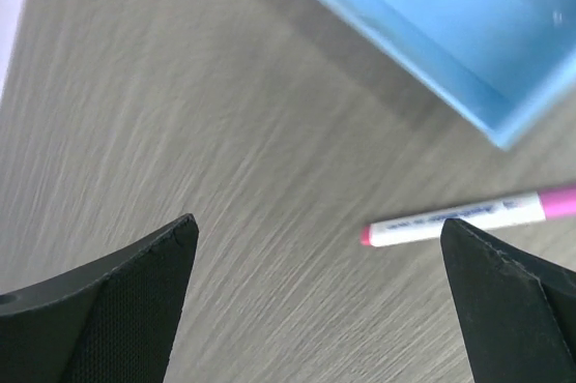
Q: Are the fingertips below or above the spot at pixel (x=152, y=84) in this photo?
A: The fingertips appear below the spot at pixel (x=152, y=84) in the photo.
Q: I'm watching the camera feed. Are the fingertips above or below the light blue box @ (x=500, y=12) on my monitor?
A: In the picture, the fingertips are below the light blue box @ (x=500, y=12).
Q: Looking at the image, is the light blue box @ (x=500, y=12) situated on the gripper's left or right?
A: Looks like right.
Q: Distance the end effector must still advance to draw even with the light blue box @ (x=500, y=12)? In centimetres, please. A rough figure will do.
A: 8 cm or so.
